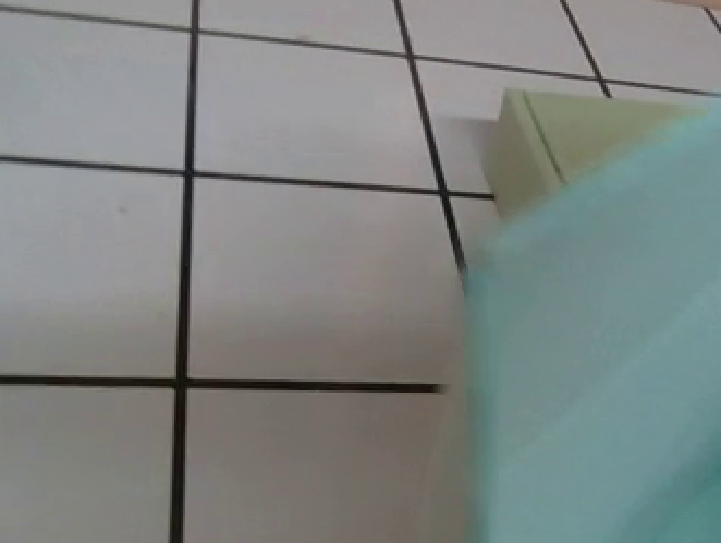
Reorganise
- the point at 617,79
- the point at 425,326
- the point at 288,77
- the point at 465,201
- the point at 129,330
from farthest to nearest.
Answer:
the point at 617,79 → the point at 288,77 → the point at 465,201 → the point at 425,326 → the point at 129,330

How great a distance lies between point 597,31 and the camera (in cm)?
47.8

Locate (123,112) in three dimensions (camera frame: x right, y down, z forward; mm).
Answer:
(-92, -61, 353)

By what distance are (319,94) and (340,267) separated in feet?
0.347

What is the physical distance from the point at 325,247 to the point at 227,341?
58 mm

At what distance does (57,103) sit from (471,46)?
199 mm

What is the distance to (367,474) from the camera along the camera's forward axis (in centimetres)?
25.0

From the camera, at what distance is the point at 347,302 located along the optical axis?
11.76 inches

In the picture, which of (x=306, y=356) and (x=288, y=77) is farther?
(x=288, y=77)

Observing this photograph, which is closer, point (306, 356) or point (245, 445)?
point (245, 445)

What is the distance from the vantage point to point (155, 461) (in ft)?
0.794

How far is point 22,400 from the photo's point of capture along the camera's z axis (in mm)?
250

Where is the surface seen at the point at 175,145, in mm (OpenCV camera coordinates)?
(-70, -48, 344)

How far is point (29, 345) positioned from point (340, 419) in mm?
96

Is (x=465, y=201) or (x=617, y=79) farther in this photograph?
(x=617, y=79)

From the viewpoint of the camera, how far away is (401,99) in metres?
0.395

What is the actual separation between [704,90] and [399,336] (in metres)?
0.261

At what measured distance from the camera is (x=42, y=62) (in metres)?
0.367

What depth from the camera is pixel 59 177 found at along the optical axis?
32.0 cm

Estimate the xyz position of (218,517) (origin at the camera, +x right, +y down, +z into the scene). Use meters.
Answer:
(-0.038, 0.067, 0.232)

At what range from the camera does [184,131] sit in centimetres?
35.1

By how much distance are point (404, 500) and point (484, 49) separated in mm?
269

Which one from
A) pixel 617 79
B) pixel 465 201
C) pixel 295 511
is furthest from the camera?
pixel 617 79
